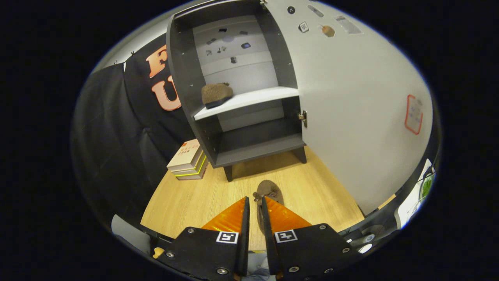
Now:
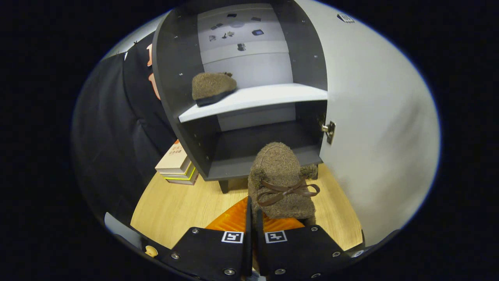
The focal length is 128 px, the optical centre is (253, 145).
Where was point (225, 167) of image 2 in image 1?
[229, 156]
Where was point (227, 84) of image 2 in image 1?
[226, 92]
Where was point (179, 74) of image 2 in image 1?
[190, 85]
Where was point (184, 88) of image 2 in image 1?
[194, 95]
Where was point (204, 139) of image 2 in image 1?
[211, 135]
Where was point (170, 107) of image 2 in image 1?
[188, 108]
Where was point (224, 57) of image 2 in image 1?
[220, 69]
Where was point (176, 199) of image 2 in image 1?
[187, 192]
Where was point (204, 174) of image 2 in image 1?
[213, 162]
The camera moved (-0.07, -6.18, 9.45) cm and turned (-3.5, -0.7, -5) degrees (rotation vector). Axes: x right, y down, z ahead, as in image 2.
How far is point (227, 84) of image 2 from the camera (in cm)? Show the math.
Same point in image 1: (226, 92)
Lens distortion: too large to triangulate
Depth ≈ 28.2 cm
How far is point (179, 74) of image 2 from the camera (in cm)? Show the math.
Same point in image 1: (190, 85)
Lens distortion: too large to triangulate
Depth ≈ 22.5 cm
